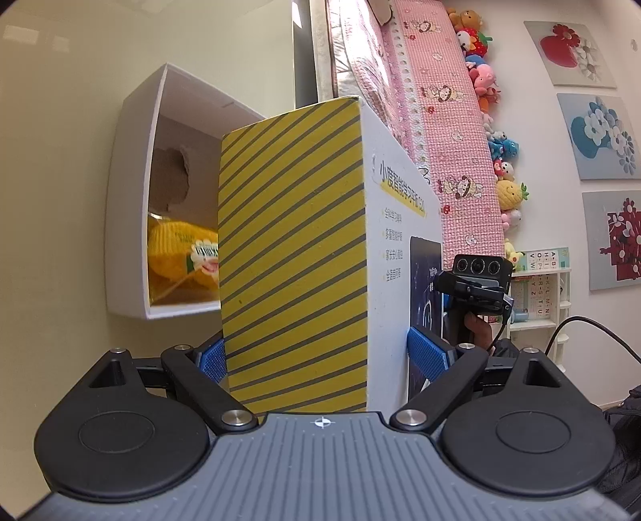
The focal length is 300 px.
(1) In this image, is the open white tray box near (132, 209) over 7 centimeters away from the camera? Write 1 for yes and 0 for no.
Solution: 1
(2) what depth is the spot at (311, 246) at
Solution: Somewhere near 10.3 centimeters.
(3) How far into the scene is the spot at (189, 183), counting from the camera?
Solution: About 24.8 centimeters.
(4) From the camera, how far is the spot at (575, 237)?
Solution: Its depth is about 128.9 centimeters.
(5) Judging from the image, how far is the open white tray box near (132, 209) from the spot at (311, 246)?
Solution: Straight line: 12.1 centimeters.
